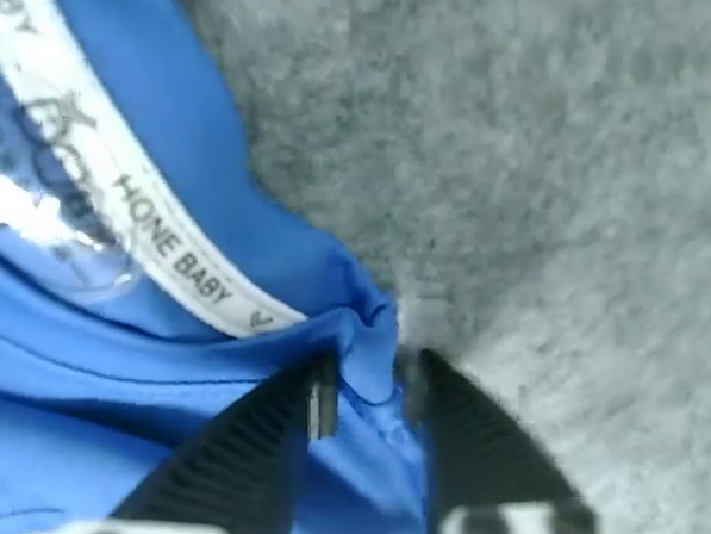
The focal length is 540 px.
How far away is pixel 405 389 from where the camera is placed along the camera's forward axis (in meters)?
0.120

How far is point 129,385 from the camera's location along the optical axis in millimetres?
112

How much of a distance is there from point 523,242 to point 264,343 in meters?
0.057

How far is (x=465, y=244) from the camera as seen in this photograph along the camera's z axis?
11.1 cm

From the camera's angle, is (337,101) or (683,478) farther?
(683,478)

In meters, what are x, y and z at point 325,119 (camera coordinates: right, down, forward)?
(-0.005, -0.027, 0.098)

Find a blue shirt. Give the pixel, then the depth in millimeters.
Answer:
[160, 293], 101 millimeters

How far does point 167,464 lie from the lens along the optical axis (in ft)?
0.298

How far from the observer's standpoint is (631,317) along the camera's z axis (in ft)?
0.397

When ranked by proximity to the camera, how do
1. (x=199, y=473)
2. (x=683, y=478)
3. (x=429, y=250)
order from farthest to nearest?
1. (x=683, y=478)
2. (x=429, y=250)
3. (x=199, y=473)

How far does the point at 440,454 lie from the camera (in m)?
0.092

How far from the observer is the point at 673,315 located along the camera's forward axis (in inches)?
4.78

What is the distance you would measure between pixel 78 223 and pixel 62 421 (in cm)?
4.6

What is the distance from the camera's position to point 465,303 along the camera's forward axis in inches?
4.62

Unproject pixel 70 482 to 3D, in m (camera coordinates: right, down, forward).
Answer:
(-0.060, 0.045, 0.113)

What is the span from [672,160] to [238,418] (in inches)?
3.84

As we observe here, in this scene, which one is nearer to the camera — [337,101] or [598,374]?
[337,101]

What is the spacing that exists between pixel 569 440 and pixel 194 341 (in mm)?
96
